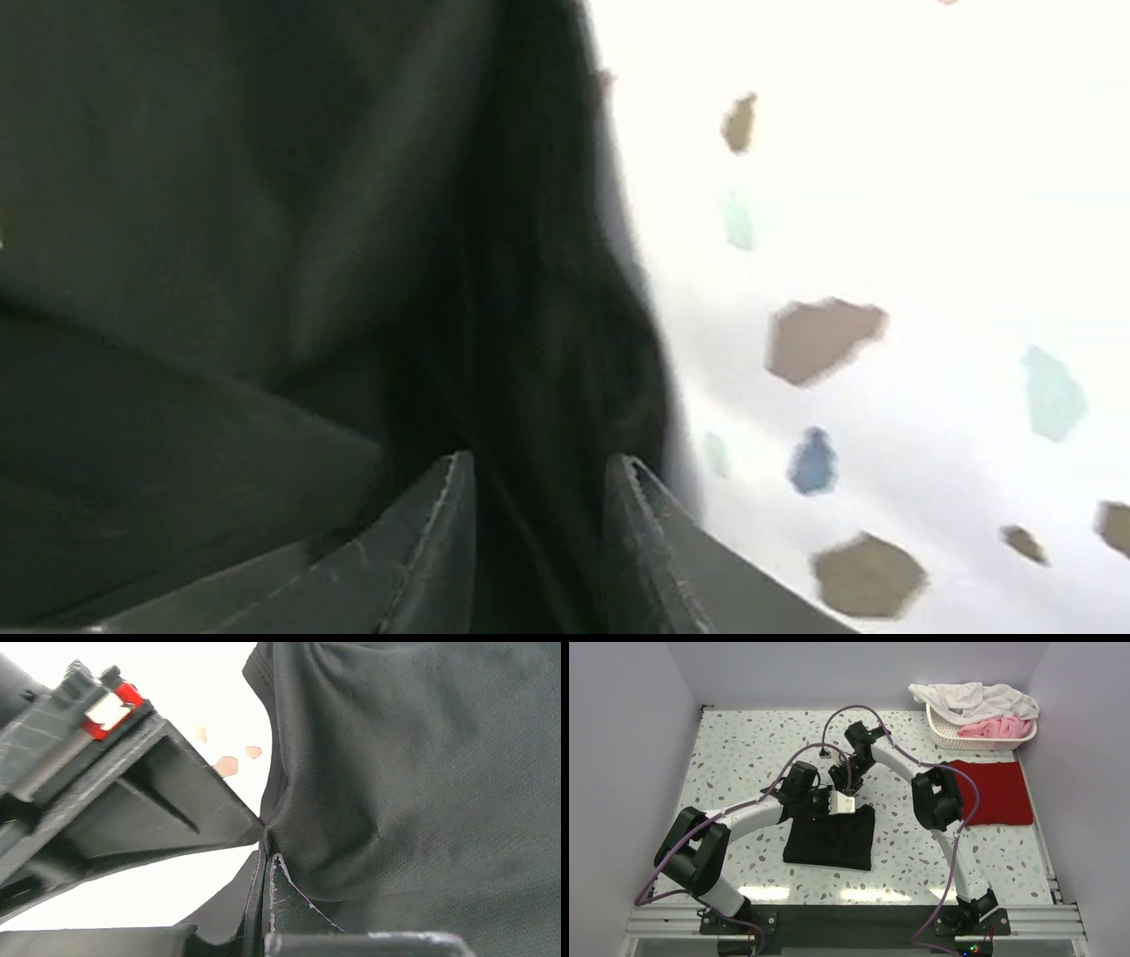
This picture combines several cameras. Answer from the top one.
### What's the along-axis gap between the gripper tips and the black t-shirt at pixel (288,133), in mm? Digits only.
59

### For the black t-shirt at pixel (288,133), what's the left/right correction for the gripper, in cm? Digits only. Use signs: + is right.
-4.5

